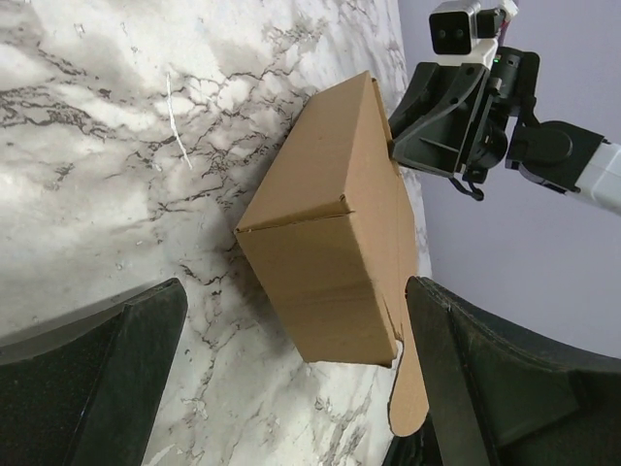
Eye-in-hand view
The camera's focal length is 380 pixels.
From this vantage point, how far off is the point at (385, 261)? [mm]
186 mm
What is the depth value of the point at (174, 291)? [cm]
13.6 cm
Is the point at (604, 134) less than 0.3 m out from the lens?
Nope
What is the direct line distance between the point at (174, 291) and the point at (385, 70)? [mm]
490 mm
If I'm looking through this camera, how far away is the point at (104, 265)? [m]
0.134 m
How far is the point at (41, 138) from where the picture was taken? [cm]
11.9 cm
